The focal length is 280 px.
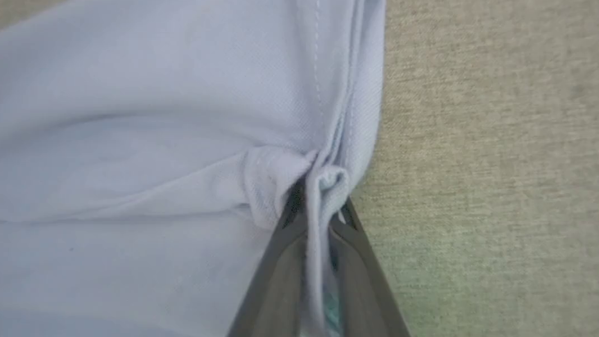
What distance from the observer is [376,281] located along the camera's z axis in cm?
6.3

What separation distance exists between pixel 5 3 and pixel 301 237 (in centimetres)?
20.5

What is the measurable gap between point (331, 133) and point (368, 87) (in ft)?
0.067

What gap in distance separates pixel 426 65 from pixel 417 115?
0.059 feet

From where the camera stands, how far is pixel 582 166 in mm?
88

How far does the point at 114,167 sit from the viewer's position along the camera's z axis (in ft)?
0.388

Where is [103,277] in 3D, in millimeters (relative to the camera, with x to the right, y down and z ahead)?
(-87, 48, 125)

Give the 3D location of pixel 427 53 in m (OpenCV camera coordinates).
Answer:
(0.046, -0.042, 0.097)

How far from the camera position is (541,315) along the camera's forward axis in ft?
0.300

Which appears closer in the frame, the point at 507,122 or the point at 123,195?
the point at 507,122

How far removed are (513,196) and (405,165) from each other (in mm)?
37

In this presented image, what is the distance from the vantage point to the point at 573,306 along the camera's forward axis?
89 millimetres

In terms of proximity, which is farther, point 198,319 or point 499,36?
point 198,319

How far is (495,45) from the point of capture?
9.2cm

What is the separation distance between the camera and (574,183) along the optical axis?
0.088 meters

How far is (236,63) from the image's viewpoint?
0.106 m

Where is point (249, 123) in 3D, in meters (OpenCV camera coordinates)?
(-0.019, -0.017, 0.107)

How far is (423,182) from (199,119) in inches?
3.49

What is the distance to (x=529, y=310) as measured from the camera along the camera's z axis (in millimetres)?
92

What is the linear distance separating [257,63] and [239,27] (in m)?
0.017
